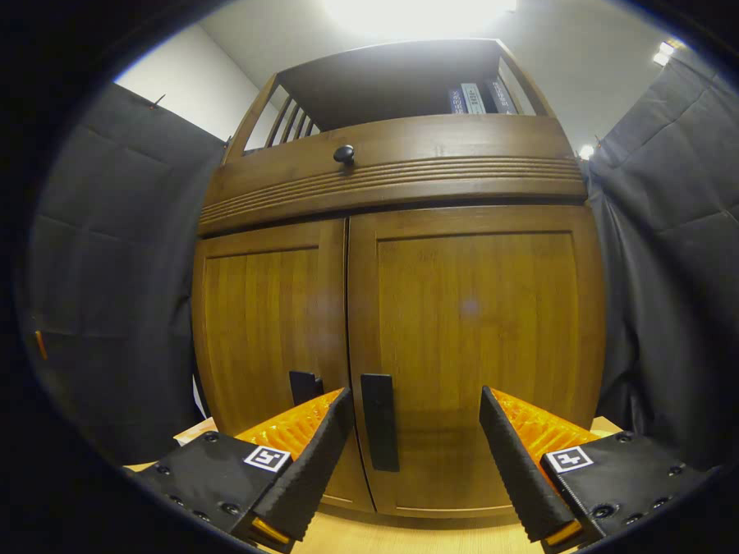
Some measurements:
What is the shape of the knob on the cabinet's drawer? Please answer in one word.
Round
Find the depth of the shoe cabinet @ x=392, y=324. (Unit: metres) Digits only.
0.258
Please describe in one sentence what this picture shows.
The picture shows a brown wooden cabinet with two closed doors, a drawer and an open shelf holding a few books, flanked by dark curtains, with the black and orange fingers of a gripper in the foreground.
